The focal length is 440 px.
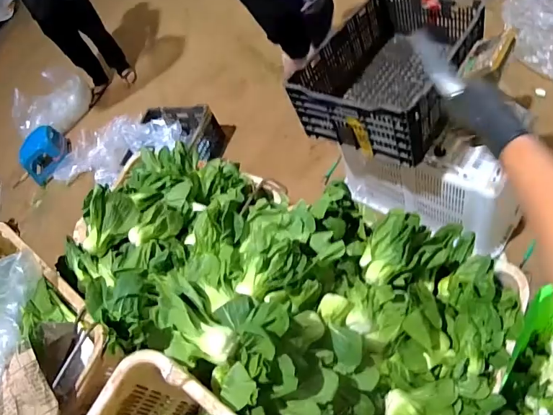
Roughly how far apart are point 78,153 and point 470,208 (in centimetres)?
226.8

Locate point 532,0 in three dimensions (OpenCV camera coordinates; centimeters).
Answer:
(126.3, -112.4, 185.1)

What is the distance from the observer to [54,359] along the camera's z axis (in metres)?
0.82

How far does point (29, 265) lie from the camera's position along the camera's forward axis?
0.85m

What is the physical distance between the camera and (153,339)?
2.552 feet

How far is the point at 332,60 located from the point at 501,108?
3.362 feet

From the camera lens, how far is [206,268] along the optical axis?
83.9cm

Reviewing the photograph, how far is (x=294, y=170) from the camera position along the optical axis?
1.99 m

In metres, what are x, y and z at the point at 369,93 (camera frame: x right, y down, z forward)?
(0.297, -0.381, 1.424)

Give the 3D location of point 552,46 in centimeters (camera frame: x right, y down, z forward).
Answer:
(127.6, -81.2, 172.8)

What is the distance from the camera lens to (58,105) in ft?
8.39

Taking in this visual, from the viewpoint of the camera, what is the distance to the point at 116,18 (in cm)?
369.0

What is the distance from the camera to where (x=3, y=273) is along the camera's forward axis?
78.7 cm

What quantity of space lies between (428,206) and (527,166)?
1.15 meters

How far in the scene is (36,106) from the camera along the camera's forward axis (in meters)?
2.60
